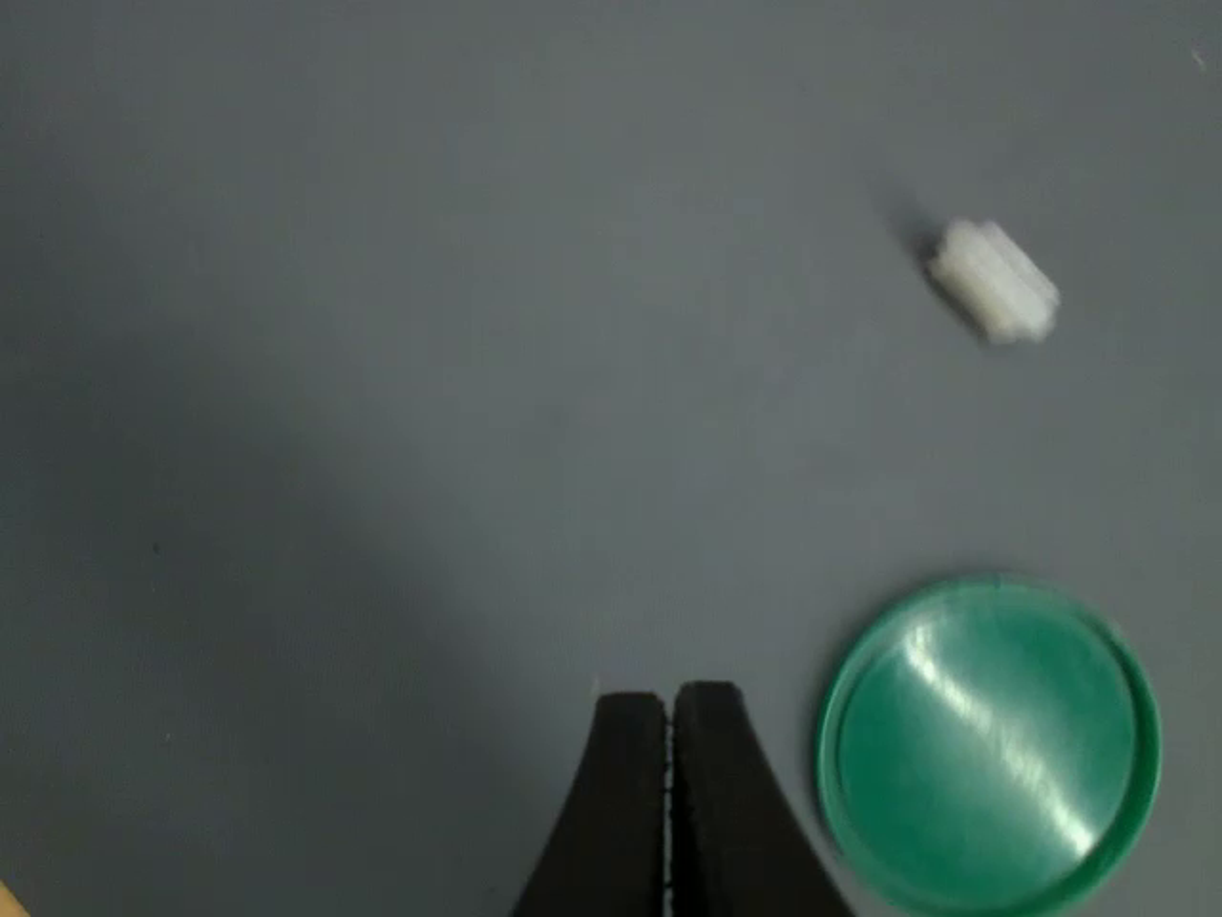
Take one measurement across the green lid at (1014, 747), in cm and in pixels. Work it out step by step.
Actual size ≈ 8.7 cm
Opposite edges: (816, 747), (1159, 747)
Size in pixels = 1159 - 816 = 343 px
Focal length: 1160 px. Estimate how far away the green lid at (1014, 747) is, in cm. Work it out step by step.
Depth = focal length · actual size / size in pixels = 1160 · 8.7 / 343 = 29.4 cm
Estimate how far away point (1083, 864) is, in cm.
29.7
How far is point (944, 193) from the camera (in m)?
0.293
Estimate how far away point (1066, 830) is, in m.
0.297
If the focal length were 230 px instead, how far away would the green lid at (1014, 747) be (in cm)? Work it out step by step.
Depth = focal length · actual size / size in pixels = 230 · 8.7 / 343 = 5.8 cm
